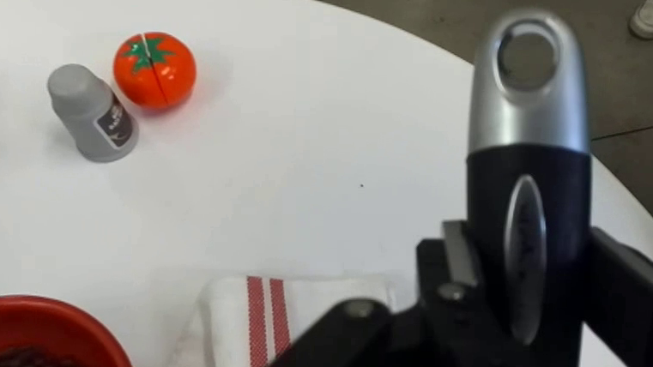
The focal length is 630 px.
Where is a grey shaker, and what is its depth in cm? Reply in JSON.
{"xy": [93, 111], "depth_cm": 42.6}
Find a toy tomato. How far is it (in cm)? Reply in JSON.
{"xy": [154, 70], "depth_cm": 45.9}
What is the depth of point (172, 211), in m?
0.454
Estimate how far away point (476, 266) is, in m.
0.143
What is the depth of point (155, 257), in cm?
43.7
